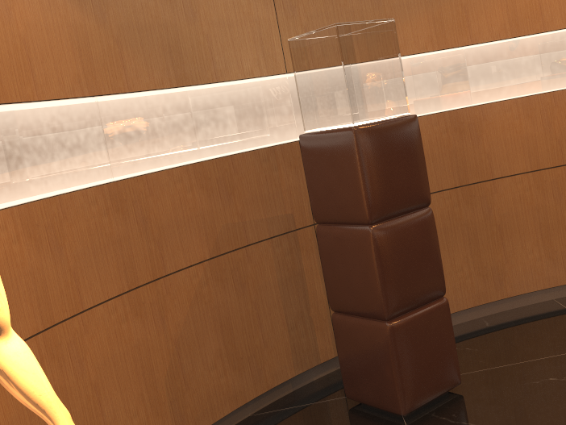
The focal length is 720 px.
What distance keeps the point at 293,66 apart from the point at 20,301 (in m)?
1.76

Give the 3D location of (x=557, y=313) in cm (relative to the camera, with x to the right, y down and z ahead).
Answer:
(183, 67, 472)

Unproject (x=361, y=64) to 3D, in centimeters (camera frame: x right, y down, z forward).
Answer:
(39, -72, 347)

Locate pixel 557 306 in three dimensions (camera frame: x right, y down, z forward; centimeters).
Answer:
(188, 65, 484)

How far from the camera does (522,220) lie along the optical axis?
4861 millimetres

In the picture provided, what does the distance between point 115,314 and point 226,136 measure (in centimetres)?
116

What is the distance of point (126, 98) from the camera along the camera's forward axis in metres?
3.47

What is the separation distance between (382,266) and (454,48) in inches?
74.9

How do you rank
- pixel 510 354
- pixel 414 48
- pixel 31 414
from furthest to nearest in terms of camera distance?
pixel 414 48, pixel 510 354, pixel 31 414

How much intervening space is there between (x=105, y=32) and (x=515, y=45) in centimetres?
277

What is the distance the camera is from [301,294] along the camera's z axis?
4276 millimetres

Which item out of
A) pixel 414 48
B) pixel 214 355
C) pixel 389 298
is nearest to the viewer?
pixel 389 298

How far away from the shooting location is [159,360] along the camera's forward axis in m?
3.54

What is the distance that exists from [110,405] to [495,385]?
1985 mm

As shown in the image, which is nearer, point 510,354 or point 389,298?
point 389,298

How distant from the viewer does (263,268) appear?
4.10 meters

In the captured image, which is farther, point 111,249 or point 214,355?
point 214,355

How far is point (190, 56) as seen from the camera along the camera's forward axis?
3.79m

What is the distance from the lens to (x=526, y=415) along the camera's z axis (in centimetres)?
342

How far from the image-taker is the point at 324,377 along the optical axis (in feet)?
14.5

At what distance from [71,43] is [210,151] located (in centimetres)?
96

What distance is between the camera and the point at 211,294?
3.84 m

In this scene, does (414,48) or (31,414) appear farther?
(414,48)
